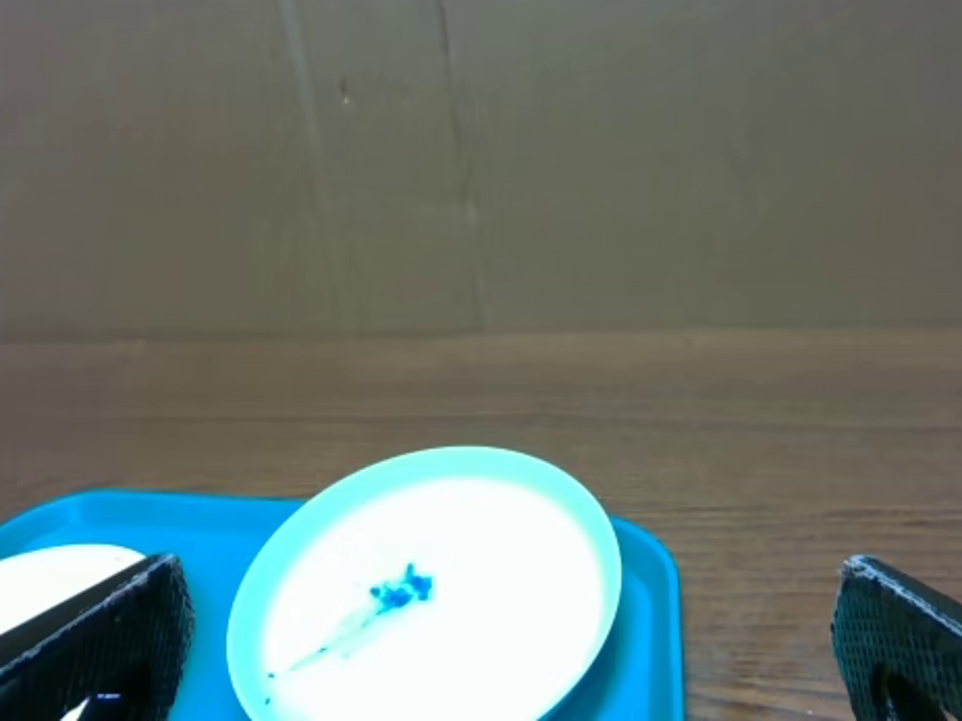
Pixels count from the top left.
<question>The blue plate at (204, 526) sideways from the fingers: how far? Answer in inches.</question>
<answer>left 7.5 inches</answer>
<question>Determine if the end effector, advanced 4 inches along its pointing direction, would still be short of the blue plate at (204, 526). True or false?</question>
<answer>true</answer>
